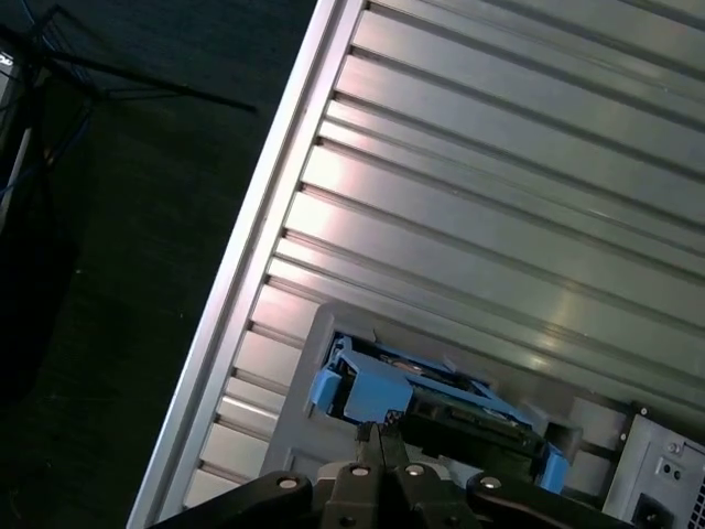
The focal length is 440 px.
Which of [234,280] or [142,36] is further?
[142,36]

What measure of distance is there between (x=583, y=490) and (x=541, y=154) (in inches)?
10.80

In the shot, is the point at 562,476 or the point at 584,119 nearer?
the point at 562,476

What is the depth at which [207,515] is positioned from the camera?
9.1cm

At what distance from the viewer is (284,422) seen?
341mm

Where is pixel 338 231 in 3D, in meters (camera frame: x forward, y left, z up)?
(0.352, 0.011, 0.030)

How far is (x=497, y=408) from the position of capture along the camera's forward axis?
23.4cm

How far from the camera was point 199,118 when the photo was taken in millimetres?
1186

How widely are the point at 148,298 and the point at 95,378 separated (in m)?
0.261

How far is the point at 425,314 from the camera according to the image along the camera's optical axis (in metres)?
0.350

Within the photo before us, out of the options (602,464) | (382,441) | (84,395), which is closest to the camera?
(382,441)

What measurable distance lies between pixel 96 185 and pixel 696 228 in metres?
1.303

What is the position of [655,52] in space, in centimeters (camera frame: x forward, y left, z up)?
(35.1, -24.7, 17.7)

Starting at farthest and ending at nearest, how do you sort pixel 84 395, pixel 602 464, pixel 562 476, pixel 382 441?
1. pixel 84 395
2. pixel 602 464
3. pixel 562 476
4. pixel 382 441

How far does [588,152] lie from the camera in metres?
0.352

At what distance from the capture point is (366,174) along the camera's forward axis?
0.352 m

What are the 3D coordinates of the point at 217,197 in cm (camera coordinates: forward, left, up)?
(117.9, 36.6, 19.4)

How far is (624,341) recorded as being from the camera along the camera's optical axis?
351 millimetres

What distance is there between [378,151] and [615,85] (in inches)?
7.91

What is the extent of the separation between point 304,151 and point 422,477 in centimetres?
28.9

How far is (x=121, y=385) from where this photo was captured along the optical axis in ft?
3.838

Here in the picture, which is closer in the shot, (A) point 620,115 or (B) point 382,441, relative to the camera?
(B) point 382,441

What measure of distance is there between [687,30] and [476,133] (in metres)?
0.191
